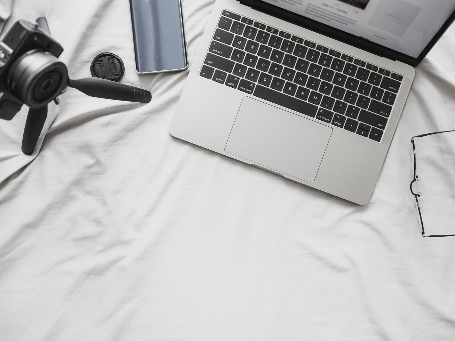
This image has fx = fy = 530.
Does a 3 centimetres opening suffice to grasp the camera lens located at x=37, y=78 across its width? no
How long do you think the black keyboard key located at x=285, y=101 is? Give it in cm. 9.1 centimetres
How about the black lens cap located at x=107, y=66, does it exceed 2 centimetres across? yes
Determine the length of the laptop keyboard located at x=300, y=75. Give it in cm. 26.9 centimetres
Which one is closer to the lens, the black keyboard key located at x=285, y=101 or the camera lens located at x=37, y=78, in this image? the camera lens
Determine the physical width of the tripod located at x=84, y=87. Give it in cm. 16.5 centimetres
